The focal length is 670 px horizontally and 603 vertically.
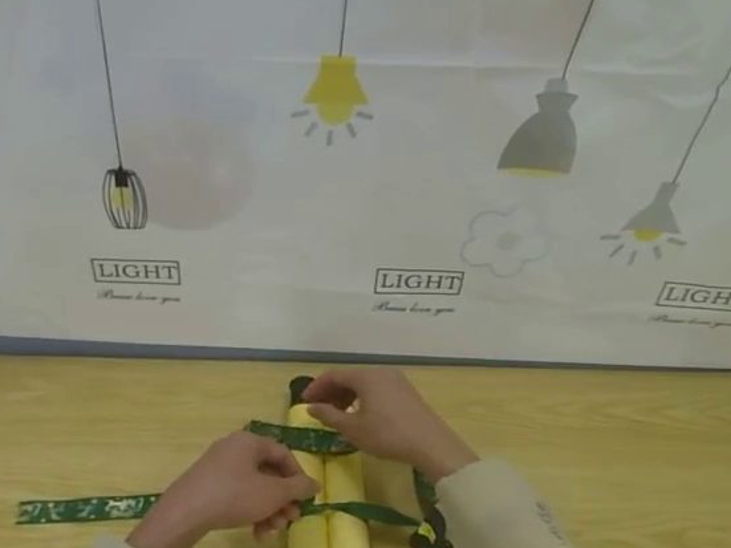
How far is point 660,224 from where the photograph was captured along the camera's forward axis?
69.2 centimetres

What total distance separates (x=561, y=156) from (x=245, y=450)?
0.406 m

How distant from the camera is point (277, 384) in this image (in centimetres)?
72.4

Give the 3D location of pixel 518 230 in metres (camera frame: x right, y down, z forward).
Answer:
(0.147, -0.045, 0.690)

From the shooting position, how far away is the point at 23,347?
72.0 cm

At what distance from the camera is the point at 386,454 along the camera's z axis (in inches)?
20.79

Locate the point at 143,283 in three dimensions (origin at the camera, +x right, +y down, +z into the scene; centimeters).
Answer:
(-23.2, 1.0, 67.5)

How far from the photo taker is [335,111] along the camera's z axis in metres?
0.596

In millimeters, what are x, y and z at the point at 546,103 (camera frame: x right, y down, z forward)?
(150, -158, 613)

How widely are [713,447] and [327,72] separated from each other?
0.554 metres

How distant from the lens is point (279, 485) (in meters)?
0.466

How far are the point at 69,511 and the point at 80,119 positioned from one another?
392 mm

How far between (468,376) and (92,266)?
43.8cm

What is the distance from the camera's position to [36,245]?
63.9 cm

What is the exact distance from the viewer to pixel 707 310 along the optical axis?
2.474 ft

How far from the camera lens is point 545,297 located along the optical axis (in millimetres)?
738

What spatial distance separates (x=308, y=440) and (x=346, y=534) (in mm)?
105
